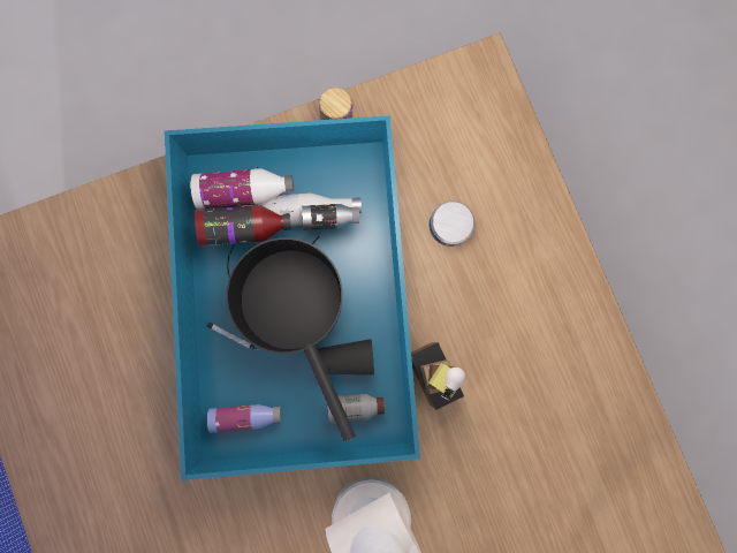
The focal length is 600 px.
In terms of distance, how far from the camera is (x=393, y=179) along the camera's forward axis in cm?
105.4

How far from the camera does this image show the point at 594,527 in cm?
111.7

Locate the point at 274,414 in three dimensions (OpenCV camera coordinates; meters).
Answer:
(-0.170, 0.250, 1.083)

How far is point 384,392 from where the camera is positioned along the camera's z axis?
1129mm

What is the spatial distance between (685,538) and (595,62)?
138.3 cm

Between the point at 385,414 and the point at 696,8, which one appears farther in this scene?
the point at 696,8

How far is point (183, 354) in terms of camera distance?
1.034 m

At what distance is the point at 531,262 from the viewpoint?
116.7cm

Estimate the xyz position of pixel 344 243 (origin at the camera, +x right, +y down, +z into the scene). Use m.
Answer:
(-0.046, -0.064, 1.157)

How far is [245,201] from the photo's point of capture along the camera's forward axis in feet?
3.484

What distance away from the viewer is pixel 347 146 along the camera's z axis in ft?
3.865

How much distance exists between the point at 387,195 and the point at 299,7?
1003 millimetres

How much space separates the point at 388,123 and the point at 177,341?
0.528 metres

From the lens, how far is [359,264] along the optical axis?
45.42 inches

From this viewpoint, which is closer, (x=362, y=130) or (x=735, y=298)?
(x=362, y=130)

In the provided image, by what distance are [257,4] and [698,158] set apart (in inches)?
56.91

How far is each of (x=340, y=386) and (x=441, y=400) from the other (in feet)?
0.648

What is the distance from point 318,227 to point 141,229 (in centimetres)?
35.8

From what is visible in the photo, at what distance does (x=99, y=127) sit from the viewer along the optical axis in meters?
1.795

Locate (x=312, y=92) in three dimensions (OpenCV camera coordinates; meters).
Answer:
(-0.171, -0.562, 1.826)

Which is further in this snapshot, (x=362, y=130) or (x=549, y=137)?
(x=549, y=137)
